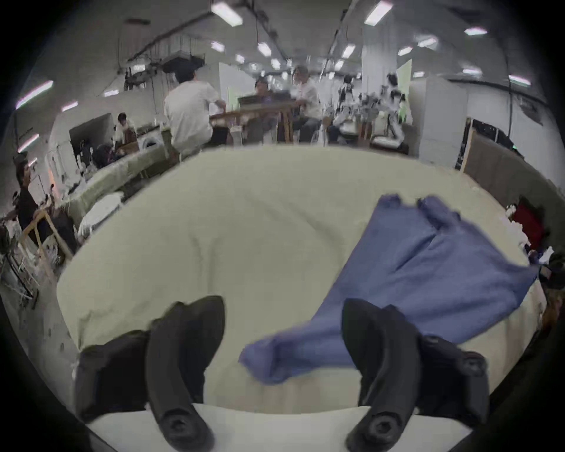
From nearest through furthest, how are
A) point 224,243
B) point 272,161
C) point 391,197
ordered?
point 224,243, point 391,197, point 272,161

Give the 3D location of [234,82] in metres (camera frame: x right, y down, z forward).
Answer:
(-1.964, -5.834, 4.926)

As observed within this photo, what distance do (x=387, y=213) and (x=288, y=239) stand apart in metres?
0.243

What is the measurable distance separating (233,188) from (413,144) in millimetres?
3515

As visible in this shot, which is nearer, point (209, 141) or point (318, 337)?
point (318, 337)

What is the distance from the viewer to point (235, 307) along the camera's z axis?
207 mm

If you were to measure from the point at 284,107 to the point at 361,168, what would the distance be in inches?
49.63

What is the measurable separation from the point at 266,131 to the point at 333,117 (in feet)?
6.618

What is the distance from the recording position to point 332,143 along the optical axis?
10.582ft

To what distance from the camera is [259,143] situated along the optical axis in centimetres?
214.0

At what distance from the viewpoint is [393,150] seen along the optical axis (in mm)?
2218

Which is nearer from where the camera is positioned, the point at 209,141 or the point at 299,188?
the point at 299,188

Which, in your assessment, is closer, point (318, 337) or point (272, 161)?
point (318, 337)

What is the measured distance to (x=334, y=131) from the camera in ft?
9.952

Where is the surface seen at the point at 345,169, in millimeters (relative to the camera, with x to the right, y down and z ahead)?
(238, -217, 587)

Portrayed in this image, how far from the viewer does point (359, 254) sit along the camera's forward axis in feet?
0.850

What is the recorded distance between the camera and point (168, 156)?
4.885ft

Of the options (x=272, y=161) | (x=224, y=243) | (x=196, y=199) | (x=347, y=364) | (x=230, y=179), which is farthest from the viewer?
(x=272, y=161)

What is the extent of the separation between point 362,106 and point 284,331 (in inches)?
150.51

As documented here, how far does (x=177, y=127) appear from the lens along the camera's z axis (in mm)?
1203

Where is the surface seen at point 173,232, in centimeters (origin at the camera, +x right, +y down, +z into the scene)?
(-26.0, 1.3, 34.2)

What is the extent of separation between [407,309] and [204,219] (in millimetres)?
433

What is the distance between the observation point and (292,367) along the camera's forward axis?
145 mm
